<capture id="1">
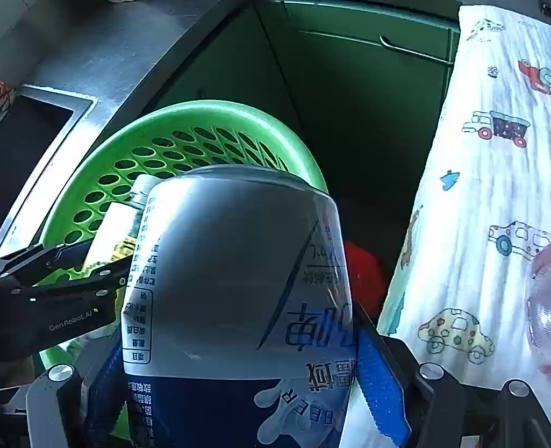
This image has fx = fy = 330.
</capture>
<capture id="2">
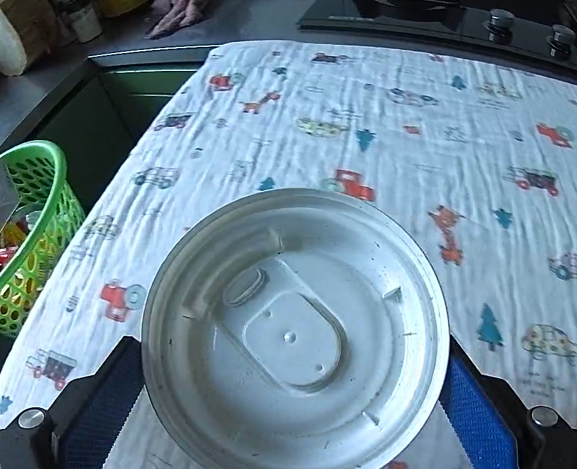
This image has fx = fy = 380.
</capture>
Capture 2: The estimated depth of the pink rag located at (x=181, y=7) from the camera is 24.4 inches.
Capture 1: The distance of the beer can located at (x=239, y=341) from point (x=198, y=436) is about 1.1 inches.
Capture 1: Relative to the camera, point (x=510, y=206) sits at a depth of 6.9 inches.
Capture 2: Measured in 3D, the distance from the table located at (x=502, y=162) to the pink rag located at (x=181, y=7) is 24.9 inches.
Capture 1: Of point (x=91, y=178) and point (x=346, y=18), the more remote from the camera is point (x=346, y=18).
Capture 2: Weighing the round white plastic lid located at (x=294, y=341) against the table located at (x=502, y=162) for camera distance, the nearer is the round white plastic lid.
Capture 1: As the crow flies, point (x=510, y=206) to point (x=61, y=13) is 36.5 inches.
